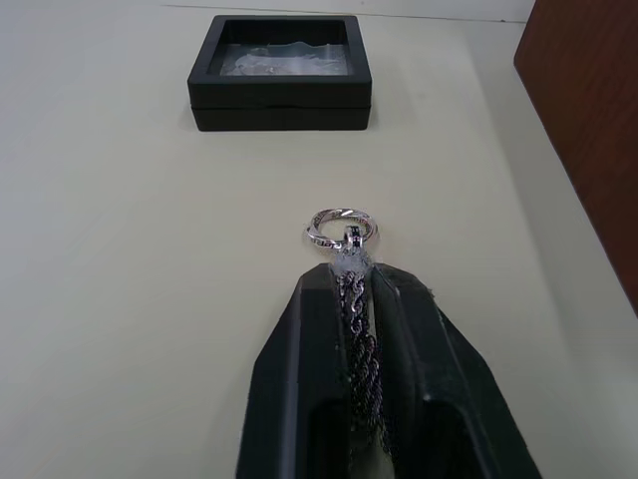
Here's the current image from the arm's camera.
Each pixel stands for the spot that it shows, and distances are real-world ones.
| the point at (548, 66) / the point at (568, 220) distance | 74 mm. |
| distance from camera to the point at (146, 394) | 83 mm. |
| the point at (568, 220) distance from lens | 122 mm. |
| the point at (548, 66) depth | 157 mm. |
| the point at (259, 263) camera depth | 107 mm. |
| 3D distance between the point at (605, 77) and the point at (259, 263) | 119 mm. |
